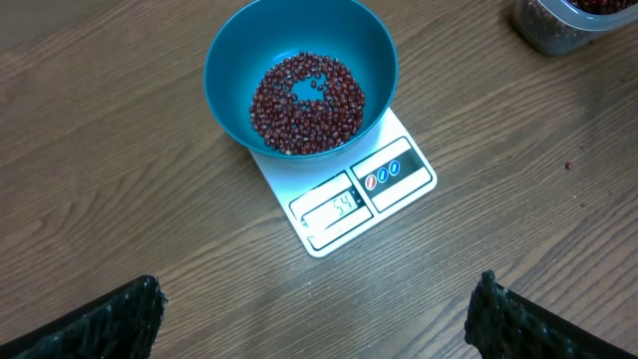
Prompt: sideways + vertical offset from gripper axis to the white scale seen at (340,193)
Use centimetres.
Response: right 2.1, down 8.4

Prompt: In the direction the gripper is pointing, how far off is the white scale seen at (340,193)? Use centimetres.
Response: 21.6

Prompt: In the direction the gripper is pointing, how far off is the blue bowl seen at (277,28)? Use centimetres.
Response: 28.6

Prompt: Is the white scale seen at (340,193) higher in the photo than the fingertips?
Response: yes

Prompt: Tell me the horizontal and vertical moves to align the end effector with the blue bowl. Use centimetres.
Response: left 4.2, up 6.6

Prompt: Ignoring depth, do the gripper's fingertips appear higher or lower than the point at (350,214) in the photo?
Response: lower

